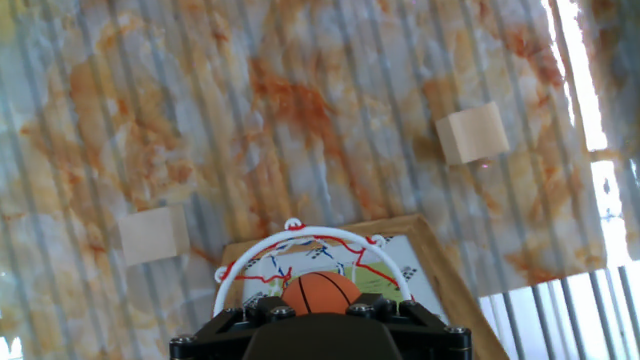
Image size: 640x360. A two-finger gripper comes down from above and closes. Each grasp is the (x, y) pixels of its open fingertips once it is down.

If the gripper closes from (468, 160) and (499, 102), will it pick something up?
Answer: No

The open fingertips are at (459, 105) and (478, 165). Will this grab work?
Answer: Yes

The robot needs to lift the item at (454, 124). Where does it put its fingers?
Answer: [[467, 104], [471, 166]]

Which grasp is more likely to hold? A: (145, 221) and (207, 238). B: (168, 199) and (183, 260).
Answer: B

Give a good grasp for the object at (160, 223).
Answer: [[155, 200], [166, 264]]

